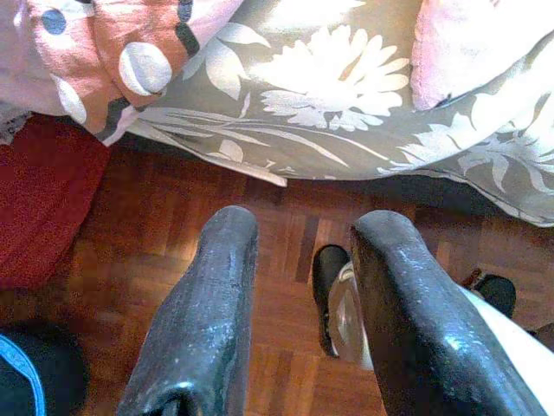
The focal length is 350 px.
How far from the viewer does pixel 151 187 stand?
0.644 metres

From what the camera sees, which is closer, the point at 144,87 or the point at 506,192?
the point at 144,87

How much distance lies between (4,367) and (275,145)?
0.483m

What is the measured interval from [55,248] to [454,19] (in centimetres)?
67.6

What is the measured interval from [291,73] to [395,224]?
0.168 m

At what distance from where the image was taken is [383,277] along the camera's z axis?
7.3cm

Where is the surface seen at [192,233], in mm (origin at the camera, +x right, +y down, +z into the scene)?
(-159, 49, 644)

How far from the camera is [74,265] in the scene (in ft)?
2.135

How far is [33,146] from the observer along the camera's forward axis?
47.2 cm

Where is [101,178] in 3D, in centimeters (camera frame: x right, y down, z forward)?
(-32.7, -5.4, 64.1)

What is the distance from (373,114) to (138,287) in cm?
56.6

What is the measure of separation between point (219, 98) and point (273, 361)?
0.527 m

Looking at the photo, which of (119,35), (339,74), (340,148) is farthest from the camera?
(340,148)

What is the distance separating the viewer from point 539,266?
613mm

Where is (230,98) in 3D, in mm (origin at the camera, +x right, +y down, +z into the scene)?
(-34, -79, 252)

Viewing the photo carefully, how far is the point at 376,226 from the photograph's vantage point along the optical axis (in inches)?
3.50

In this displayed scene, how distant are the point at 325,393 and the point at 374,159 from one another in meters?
0.506

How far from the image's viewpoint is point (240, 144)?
337 millimetres

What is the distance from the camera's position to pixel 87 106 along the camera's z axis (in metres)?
0.218

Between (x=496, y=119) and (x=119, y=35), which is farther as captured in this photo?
(x=496, y=119)

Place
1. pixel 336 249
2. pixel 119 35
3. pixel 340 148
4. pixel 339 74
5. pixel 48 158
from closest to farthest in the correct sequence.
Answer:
pixel 119 35 < pixel 339 74 < pixel 340 148 < pixel 48 158 < pixel 336 249

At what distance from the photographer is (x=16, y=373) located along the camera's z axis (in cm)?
47.0

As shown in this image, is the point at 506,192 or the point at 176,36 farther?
the point at 506,192
